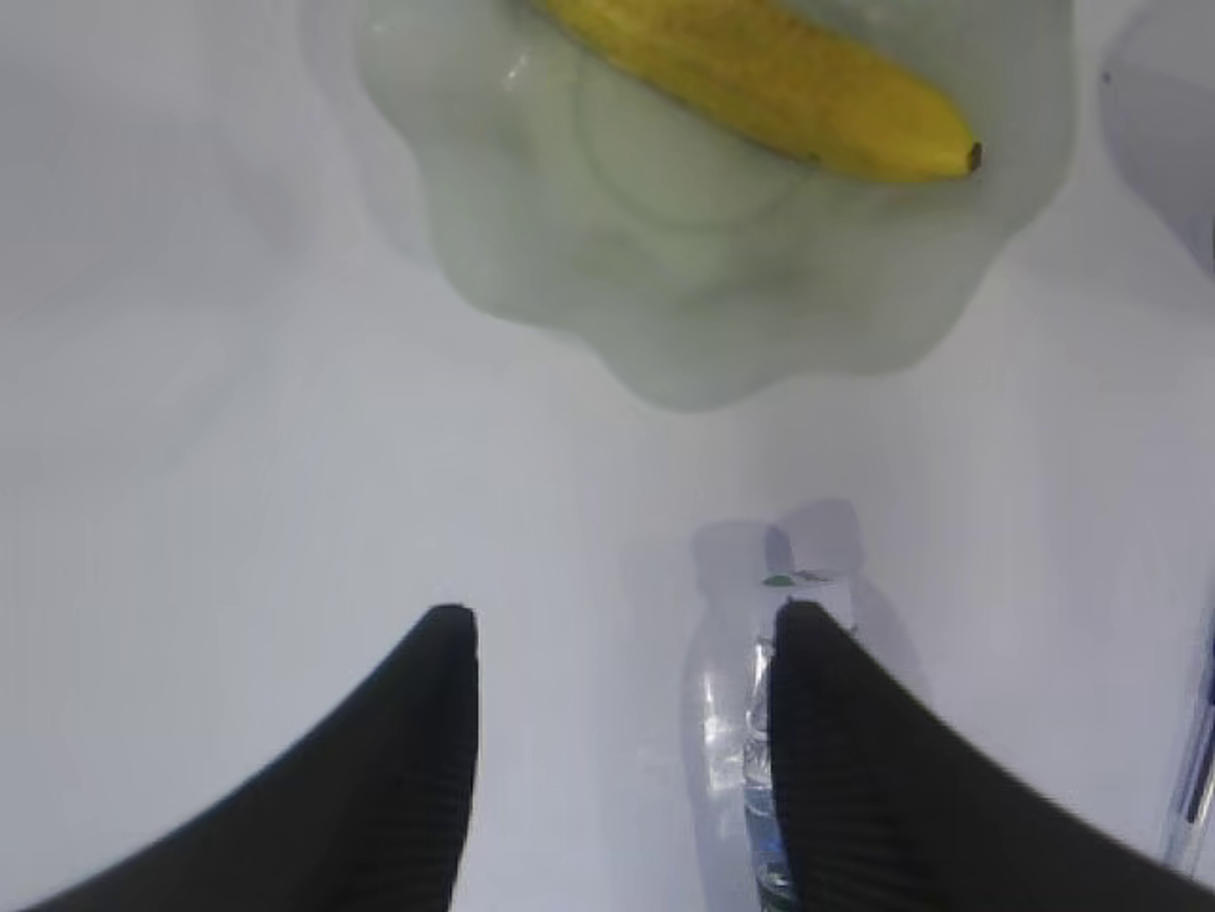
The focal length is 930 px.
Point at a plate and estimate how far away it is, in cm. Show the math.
Position in the image: (701, 285)
Edge pixels: (426, 205), (1046, 205)
Apparent size = 1046 - 426 = 620 px
True size ≈ 22.5 cm
Distance from the camera = focal length · true size / apparent size = 930 · 22.5 / 620 = 33.8 cm
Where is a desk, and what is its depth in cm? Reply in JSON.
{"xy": [230, 382], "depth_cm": 33.3}
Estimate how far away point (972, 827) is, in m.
0.072
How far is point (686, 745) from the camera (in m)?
0.341
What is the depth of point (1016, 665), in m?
0.344
